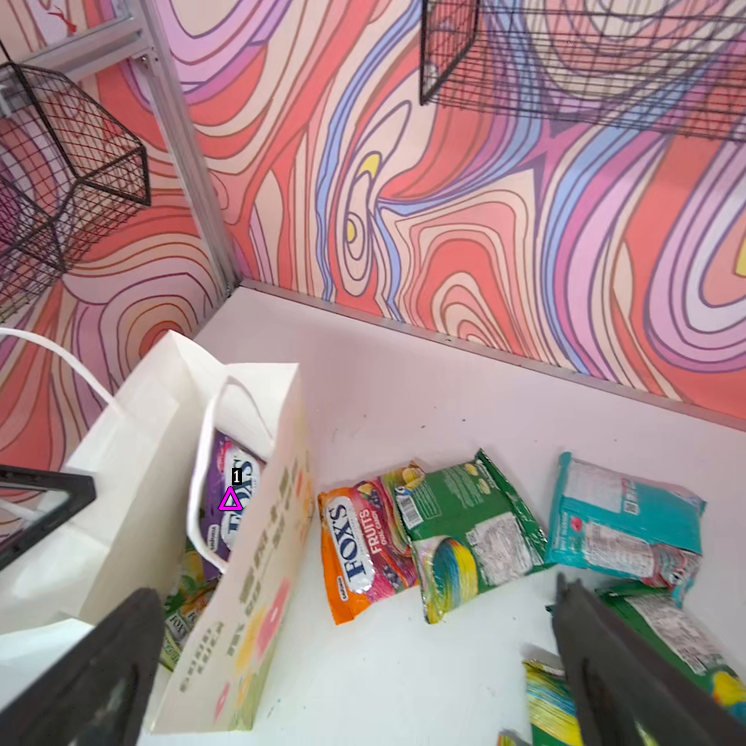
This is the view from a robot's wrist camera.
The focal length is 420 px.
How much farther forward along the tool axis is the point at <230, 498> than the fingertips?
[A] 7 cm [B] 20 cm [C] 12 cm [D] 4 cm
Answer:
[B] 20 cm
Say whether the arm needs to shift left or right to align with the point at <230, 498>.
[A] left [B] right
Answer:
[A] left
